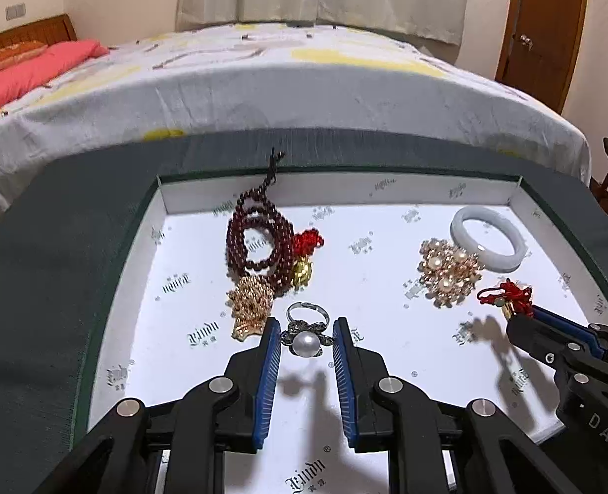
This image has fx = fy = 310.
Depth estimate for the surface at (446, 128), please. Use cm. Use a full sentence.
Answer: The camera sees the surface at (446, 128) at a depth of 40.8cm.
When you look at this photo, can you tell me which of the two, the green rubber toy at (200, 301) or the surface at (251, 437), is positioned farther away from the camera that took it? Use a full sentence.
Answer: The camera can't see the green rubber toy from here.
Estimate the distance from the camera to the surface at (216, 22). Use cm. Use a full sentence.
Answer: The surface at (216, 22) has a depth from the camera of 131.0cm.
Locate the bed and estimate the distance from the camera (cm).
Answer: (281, 75), 37.5cm
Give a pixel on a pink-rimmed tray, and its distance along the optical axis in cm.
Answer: This image doesn't seem to have a pink-rimmed tray in it.
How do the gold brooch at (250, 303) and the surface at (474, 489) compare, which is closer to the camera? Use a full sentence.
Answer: Measured from the camera, the closer of the gold brooch at (250, 303) and the surface at (474, 489) is the surface at (474, 489).
